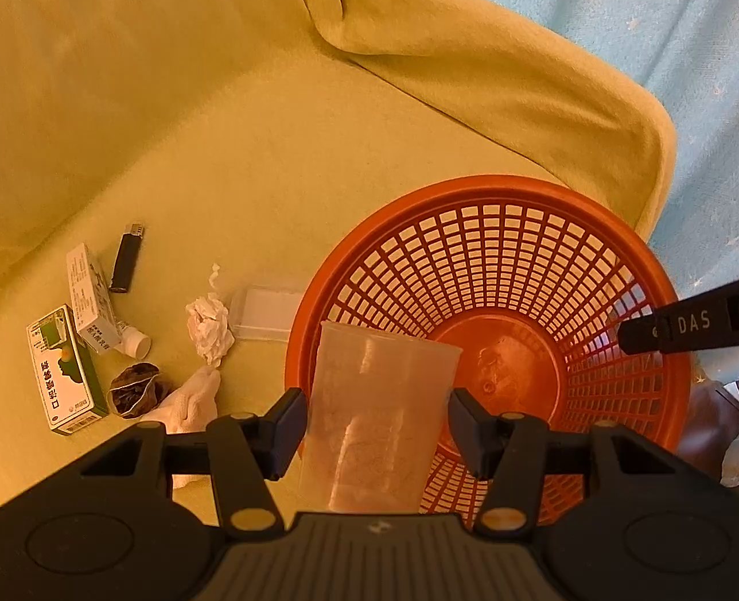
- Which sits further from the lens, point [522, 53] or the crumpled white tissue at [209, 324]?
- Point [522, 53], it's more distant.
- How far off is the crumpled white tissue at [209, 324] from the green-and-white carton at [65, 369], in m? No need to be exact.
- Approximately 0.15 m.
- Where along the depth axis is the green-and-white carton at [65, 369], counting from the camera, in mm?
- 316 mm.
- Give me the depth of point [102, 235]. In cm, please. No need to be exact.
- That's 41 cm.
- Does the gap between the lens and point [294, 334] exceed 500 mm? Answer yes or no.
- no
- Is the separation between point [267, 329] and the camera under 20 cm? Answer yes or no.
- no
